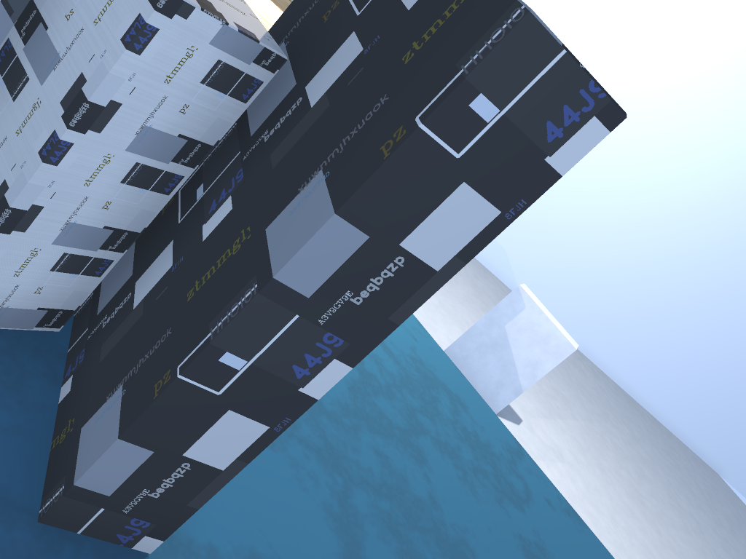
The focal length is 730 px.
Prompt: How far does the box at (307, 244) lie from the point of view of this shot (inches)? Leave out the unit.
Response: 9.7

Prompt: Looking at this photo, what's the depth of the spot at (305, 319) (inches)? Leave out the unit.
Response: 10.5

Prompt: I want to know how far the spot at (516, 6) is from the camera. Answer in inches. Leave out the unit.
Response: 8.6

Prompt: Work out how far the spot at (65, 507) is from the camera's viewpoint. Answer in inches. Leave out the unit.
Response: 12.0

